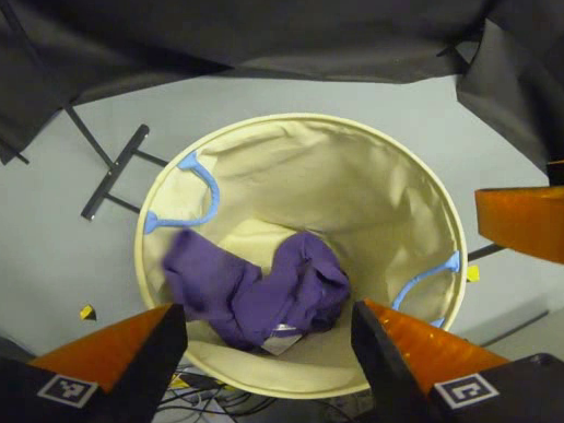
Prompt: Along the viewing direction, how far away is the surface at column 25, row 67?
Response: The depth is 25.4 inches.

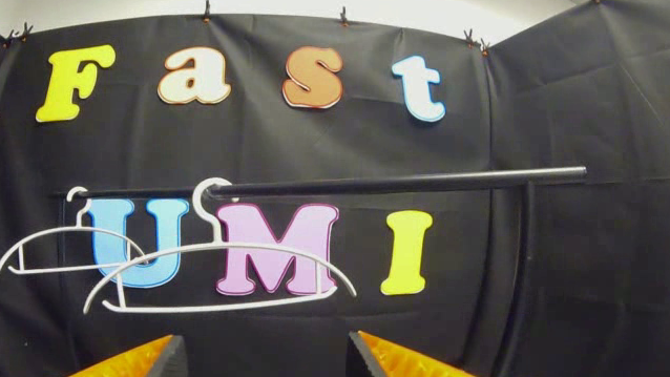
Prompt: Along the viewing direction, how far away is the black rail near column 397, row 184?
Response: The depth is 12.6 inches.

